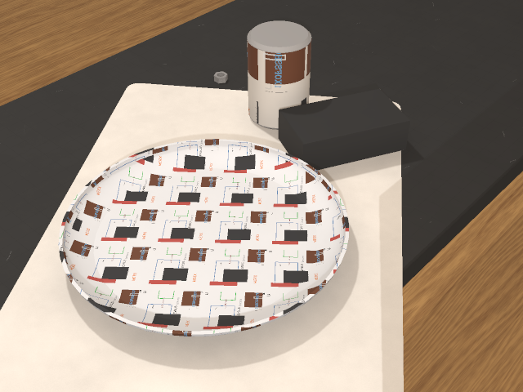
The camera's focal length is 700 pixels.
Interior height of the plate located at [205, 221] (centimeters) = 1.9
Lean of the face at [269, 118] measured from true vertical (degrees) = 0
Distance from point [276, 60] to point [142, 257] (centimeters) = 27.2
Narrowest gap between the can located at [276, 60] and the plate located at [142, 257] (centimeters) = 6.3
